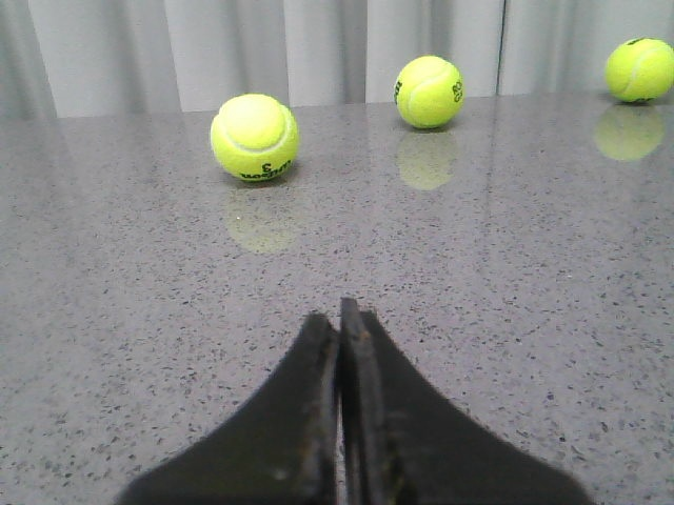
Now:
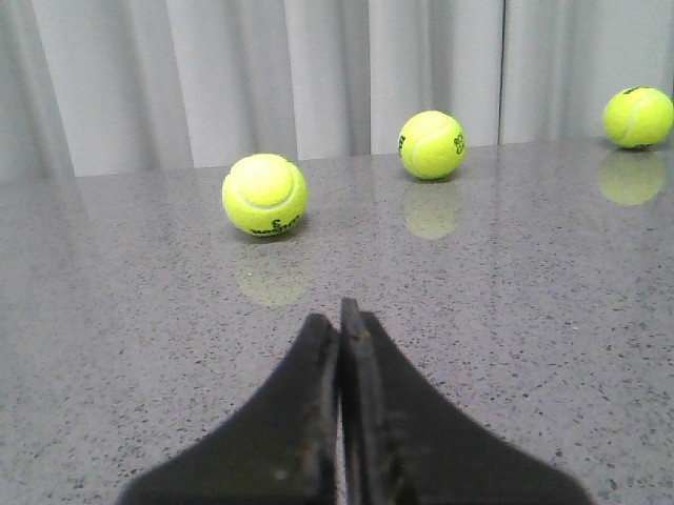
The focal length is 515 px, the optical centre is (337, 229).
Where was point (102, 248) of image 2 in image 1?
[86, 190]
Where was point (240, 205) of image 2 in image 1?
[229, 148]
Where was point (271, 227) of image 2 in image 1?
[261, 172]
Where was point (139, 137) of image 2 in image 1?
[124, 77]
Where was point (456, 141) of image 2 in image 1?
[454, 88]
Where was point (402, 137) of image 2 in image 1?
[399, 83]
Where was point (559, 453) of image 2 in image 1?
[550, 396]
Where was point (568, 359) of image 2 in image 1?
[561, 306]
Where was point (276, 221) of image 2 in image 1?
[266, 165]
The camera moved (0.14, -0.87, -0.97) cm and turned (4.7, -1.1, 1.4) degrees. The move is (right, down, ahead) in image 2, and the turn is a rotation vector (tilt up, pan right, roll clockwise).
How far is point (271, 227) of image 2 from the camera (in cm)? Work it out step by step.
Same point in image 1: (261, 172)
Lens distortion: small
Corrected for the turn = (261, 172) rotated by (-4.7, 1.1, -1.4) degrees = (271, 216)
Disparity in y = 216 - 227 = -11 px
Pixels from centre = 216 - 229 = -13 px
Depth = (focal length * move down - pixels from centre * move ahead) / disparity = (515 * (-0.87) - (-13) * (-0.97)) / (-11) = (-448.05 - 12.61) / (-11) = -460.66 / (-11) = 41.9 cm
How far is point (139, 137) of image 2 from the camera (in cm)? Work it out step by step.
Same point in image 1: (124, 77)
Lens distortion: small
Corrected for the turn = (124, 77) rotated by (-4.7, 1.1, -1.4) degrees = (137, 128)
Disparity in y = 128 - 137 = -9 px, too small to triangulate
Depth by eye: about 68.0 cm
